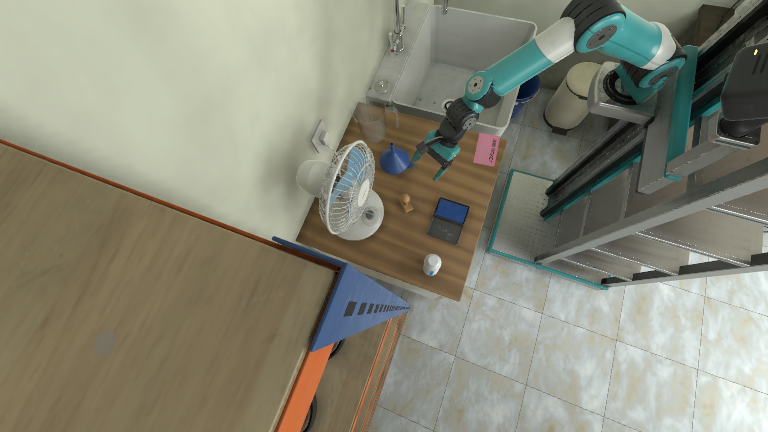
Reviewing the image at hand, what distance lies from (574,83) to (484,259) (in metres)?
1.154

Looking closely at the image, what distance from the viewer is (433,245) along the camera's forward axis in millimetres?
1036

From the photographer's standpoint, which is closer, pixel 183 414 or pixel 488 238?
pixel 183 414

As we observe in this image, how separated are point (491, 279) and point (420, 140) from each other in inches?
42.87

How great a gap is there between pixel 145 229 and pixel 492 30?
1.649 m

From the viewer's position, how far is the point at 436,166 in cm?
112.1

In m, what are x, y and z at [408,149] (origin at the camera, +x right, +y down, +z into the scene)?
(0.094, -0.254, 1.153)

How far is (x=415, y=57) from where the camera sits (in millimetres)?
1403

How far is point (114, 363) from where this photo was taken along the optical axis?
131mm

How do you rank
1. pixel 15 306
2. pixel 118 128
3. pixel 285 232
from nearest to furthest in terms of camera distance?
1. pixel 15 306
2. pixel 118 128
3. pixel 285 232

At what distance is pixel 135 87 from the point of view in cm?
44.2

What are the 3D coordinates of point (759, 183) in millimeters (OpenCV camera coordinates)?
(746, -65, 598)

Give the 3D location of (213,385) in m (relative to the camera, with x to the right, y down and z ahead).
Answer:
(-0.070, 0.070, 0.124)

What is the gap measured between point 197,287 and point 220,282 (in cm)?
1.1

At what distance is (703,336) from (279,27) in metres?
2.450

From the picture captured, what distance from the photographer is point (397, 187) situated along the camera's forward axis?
3.648ft

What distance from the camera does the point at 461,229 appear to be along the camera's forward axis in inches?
40.86

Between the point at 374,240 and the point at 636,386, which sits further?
the point at 636,386

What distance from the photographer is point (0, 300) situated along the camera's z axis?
0.476 ft

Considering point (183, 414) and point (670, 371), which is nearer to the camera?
point (183, 414)

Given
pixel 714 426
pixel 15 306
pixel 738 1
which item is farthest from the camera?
pixel 714 426

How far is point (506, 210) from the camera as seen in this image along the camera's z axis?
5.939 feet

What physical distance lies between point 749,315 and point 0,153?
8.947 ft
